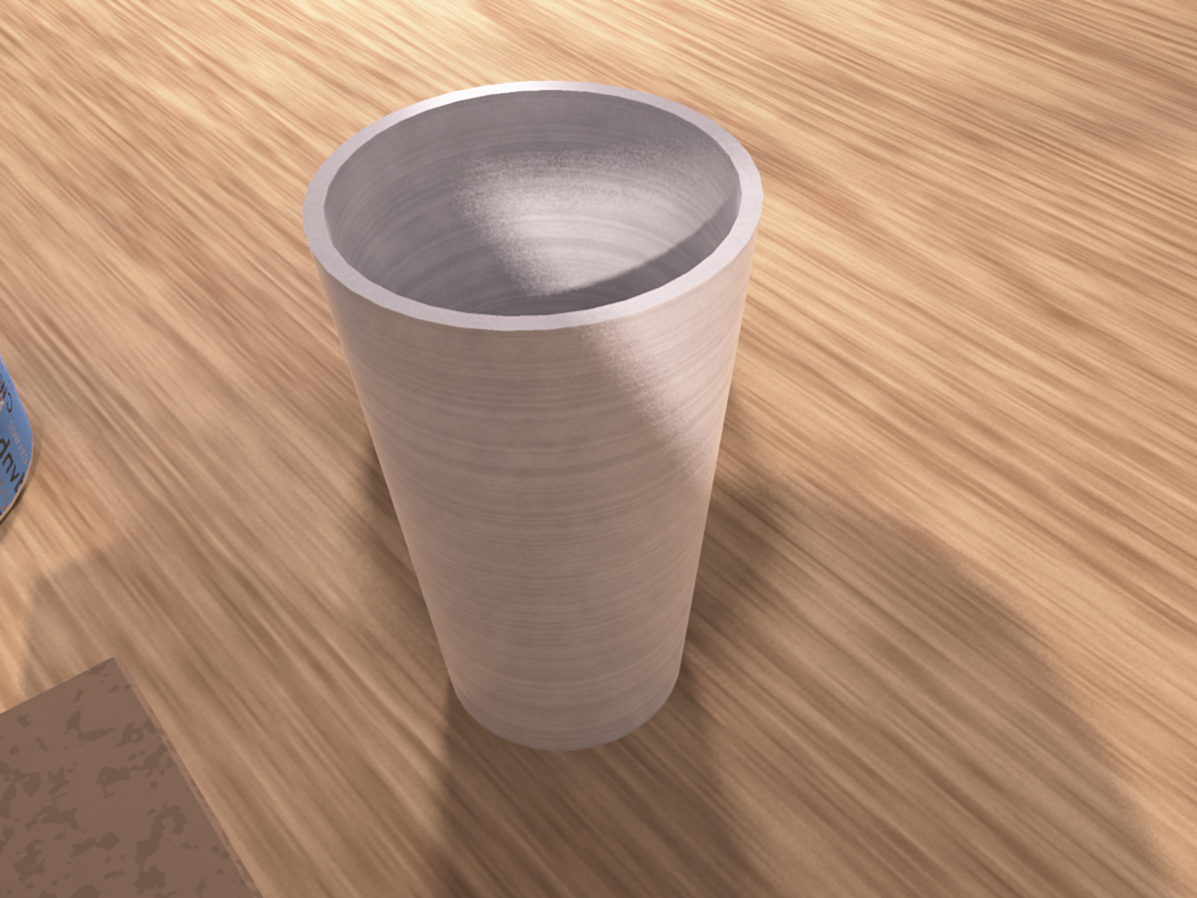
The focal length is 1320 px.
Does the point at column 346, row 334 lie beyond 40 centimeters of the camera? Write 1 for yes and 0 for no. 0
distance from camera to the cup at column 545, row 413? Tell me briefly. 17.8 centimeters.
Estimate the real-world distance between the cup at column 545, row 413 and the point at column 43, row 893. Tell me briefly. Estimated: 8.3 centimeters.
